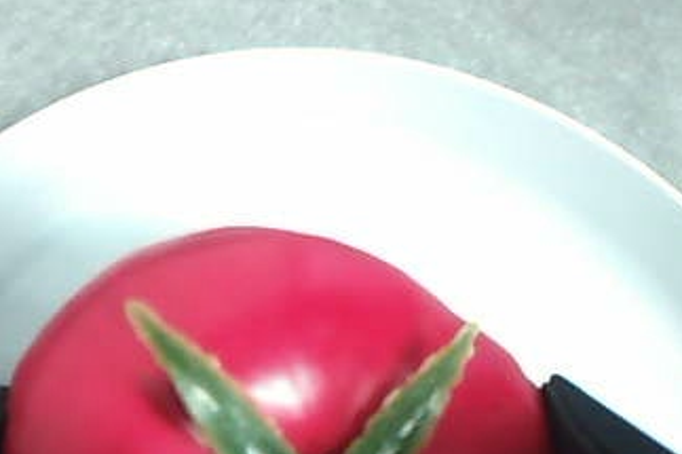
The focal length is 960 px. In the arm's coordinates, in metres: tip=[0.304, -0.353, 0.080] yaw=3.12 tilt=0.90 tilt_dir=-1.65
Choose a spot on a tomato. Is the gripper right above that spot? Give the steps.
Tomato: pixel (269, 389)
Spot straight below the gripper: (291, 408)
Error right in the image ≈ -0.004 m
Error up in the image ≈ 0.000 m
Image right, in the arm's axes = (cos(yaw), sin(yaw)) = (cos(3.12), sin(3.12)) = (-1.000, 0.022)
Image up, in the arm's axes = (-sin(yaw), cos(yaw)) = (-0.022, -1.000)
Move = error right × image right + error up × image up = -0.004 × (-1.000, 0.022) + 0.000 × (-0.022, -1.000) = (0.004, 0.000) m
New position = tip + move = (0.304, -0.353) + (0.004, 0.000) = (0.308, -0.353) m
Length of the move = √(0.004² + 0.000²) = 0.004 m
Lined up (within 0.02 m)? 0.004 < 0.02, so yes
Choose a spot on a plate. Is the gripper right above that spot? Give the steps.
Plate: pixel (436, 155)
Spot straight below the gripper: (291, 408)
Error right in the image ≈ 0.034 m
Error up in the image ≈ 0.067 m
Image right, in the arm's axes = (cos(yaw), sin(yaw)) = (cos(3.12), sin(3.12)) = (-1.000, 0.022)
Image up, in the arm's axes = (-sin(yaw), cos(yaw)) = (-0.022, -1.000)
Move = error right × image right + error up × image up = 0.034 × (-1.000, 0.022) + 0.067 × (-0.022, -1.000) = (-0.035, -0.066) m
New position = tip + move = (0.304, -0.353) + (-0.035, -0.066) = (0.269, -0.419) m
Length of the move = √((-0.035)² + (-0.066)²) = 0.075 m
Lined up (within 0.02 m)? 0.075 ≥ 0.02, so no
